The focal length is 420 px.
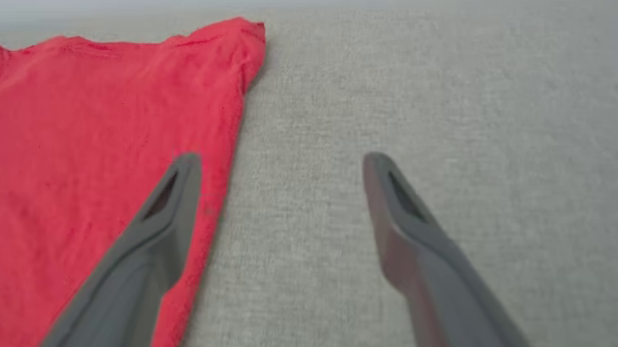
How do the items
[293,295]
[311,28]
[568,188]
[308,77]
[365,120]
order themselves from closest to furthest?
[293,295] → [568,188] → [365,120] → [308,77] → [311,28]

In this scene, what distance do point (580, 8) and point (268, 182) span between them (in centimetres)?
26.3

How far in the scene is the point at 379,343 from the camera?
0.181 meters

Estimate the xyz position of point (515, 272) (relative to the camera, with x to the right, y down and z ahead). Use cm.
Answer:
(9.1, 4.3, 19.3)

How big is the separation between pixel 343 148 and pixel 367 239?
0.185 ft

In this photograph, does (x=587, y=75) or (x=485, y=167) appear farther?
(x=587, y=75)

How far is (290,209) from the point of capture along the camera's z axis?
21.7 centimetres

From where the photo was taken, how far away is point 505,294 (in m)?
0.188

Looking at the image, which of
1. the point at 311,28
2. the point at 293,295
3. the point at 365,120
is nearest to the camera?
the point at 293,295

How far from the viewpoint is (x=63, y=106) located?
0.283 meters

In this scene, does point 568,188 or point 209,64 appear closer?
point 568,188

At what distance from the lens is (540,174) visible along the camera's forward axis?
21.9 cm

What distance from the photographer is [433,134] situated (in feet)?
0.778

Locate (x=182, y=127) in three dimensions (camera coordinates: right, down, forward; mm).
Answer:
(-81, -30, 256)

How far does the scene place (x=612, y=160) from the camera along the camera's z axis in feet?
0.726

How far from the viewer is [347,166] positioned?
0.753ft

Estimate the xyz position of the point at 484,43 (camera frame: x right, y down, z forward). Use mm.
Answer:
(118, -88, 281)

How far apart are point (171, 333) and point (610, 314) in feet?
0.617

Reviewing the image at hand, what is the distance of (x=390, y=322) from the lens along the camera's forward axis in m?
0.185

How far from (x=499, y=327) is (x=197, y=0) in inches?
21.75

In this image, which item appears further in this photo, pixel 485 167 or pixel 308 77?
pixel 308 77

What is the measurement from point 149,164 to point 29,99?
0.446 ft

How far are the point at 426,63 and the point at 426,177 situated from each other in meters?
0.092
